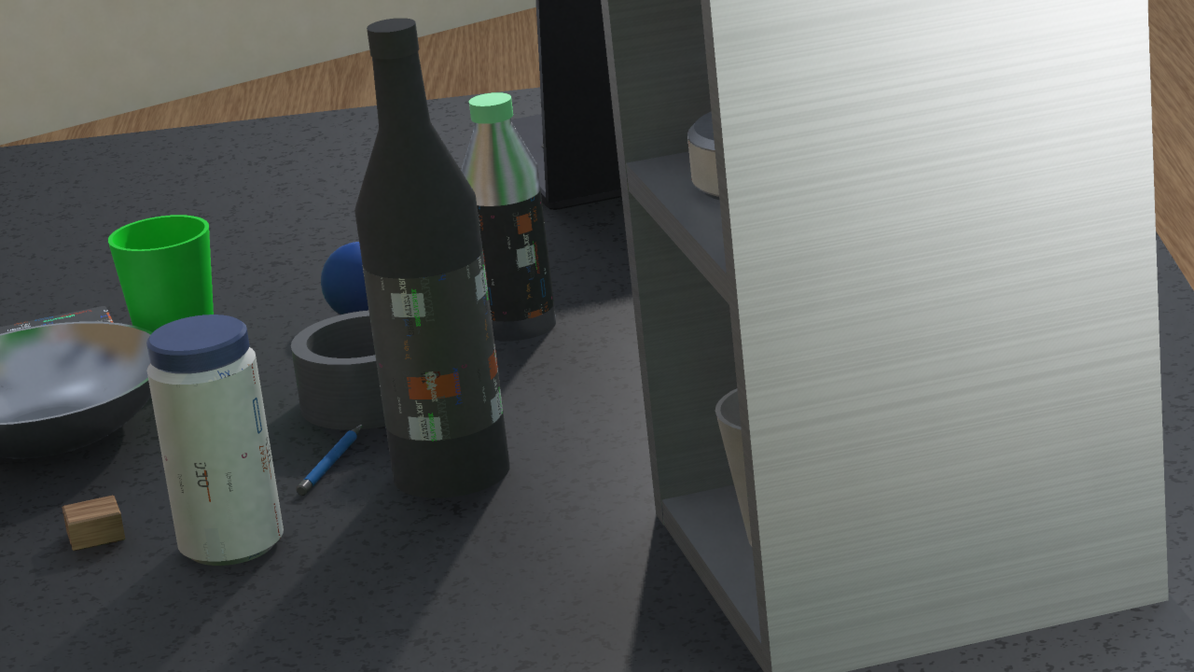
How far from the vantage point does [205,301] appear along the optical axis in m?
2.08

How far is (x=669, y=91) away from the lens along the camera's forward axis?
1.69 m

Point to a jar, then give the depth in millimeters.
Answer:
[214, 440], 1759 millimeters

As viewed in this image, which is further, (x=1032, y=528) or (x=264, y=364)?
(x=264, y=364)

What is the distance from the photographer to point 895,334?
5.014 feet

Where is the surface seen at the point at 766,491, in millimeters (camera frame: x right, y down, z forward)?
(89, 82, 1541)

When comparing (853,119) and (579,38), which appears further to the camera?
(579,38)

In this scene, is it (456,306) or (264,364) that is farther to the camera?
(264,364)

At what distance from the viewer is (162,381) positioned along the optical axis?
1.75m

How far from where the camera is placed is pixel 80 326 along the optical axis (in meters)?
2.08

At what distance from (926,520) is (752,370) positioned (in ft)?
0.46

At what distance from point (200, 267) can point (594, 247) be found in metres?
0.34

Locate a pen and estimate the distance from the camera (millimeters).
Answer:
[327, 461], 1911 millimeters

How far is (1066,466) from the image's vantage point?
1582 millimetres

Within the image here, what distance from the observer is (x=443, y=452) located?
6.045ft

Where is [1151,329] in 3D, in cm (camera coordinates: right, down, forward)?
(29.8, -0.4, 156.6)

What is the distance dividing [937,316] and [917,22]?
0.16 m

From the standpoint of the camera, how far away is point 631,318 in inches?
82.94

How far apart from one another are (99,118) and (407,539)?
320.4cm
